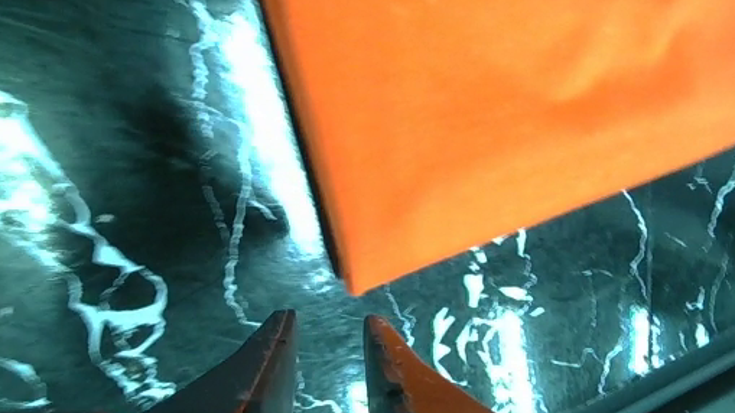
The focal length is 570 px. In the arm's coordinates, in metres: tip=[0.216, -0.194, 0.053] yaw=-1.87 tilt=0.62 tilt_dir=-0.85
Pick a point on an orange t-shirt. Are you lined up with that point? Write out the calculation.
Orange t-shirt: at (497, 65)
Going straight down, the gripper lands at: (285, 270)
Gap right in the image ≈ 0.063 m
Gap up in the image ≈ 0.065 m
Image right, in the arm's axes = (cos(yaw), sin(yaw)) = (cos(-1.87), sin(-1.87)) = (-0.295, -0.956)
Image up, in the arm's axes = (-sin(yaw), cos(yaw)) = (0.956, -0.295)
Move = gap right × image right + gap up × image up = 0.063 × (-0.295, -0.956) + 0.065 × (0.956, -0.295) = (0.044, -0.079) m
Target = tip + move = (0.216, -0.194) + (0.044, -0.079) = (0.260, -0.273) m
Distance to move = √(0.044² + (-0.079)²) = 0.090 m
Lined up (within 0.02 m)? 0.090 ≥ 0.02, so no
